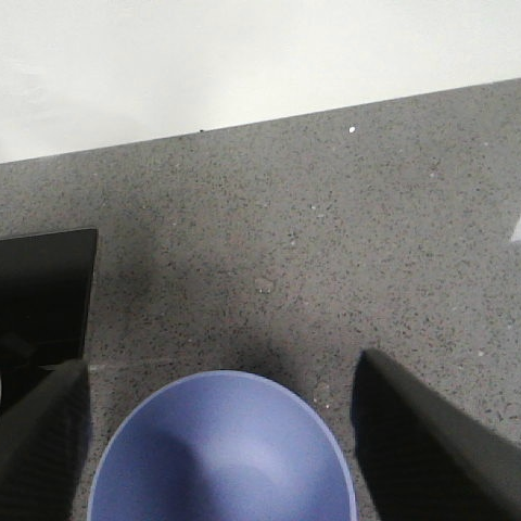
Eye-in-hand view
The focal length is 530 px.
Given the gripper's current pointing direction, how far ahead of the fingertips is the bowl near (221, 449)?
19.5 centimeters more.
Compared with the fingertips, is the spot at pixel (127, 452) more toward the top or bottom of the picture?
The spot at pixel (127, 452) is nearer the bottom of the picture than the fingertips.
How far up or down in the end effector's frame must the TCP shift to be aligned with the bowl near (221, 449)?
Go 18.6 centimeters down.
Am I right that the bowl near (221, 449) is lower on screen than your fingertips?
Yes.
